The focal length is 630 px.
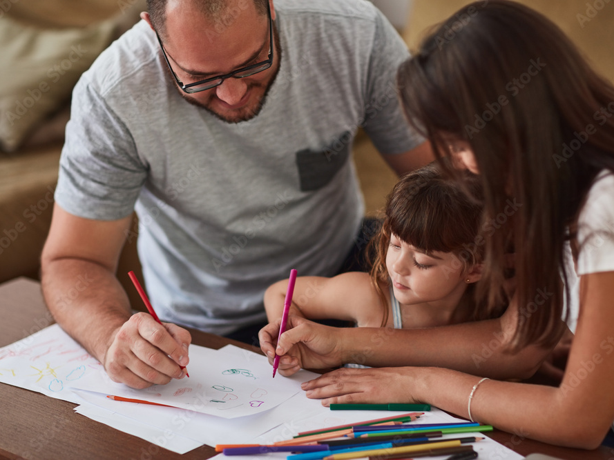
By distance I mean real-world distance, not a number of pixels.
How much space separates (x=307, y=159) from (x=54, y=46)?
5.40 feet

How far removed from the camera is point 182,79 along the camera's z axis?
3.80 ft

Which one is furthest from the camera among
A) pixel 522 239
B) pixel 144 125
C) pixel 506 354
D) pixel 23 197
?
pixel 23 197

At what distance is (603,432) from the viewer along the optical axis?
2.69 feet

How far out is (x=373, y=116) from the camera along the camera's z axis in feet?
4.93

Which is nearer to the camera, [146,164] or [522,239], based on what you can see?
[522,239]

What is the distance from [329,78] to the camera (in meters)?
1.41

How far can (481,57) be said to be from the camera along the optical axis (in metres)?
0.76

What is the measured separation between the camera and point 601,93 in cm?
79

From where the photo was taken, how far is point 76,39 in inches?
101

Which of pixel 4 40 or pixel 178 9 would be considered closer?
pixel 178 9

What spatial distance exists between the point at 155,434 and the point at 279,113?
749mm

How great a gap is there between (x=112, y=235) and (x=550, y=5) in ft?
4.83

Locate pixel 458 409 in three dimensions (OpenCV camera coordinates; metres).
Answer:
(0.21, 0.25, 0.89)

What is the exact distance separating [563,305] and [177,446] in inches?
21.9

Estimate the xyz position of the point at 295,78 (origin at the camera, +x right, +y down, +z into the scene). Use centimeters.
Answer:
(-2, -33, 137)

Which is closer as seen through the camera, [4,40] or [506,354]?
[506,354]

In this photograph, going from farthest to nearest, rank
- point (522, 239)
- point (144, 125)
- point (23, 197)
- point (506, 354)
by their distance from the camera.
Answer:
point (23, 197)
point (144, 125)
point (506, 354)
point (522, 239)

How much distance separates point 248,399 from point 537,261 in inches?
18.3

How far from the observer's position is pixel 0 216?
2.12 m

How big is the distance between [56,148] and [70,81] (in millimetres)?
279

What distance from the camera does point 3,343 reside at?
1.15 m

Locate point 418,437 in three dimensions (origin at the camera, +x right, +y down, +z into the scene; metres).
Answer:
(0.15, 0.27, 0.83)
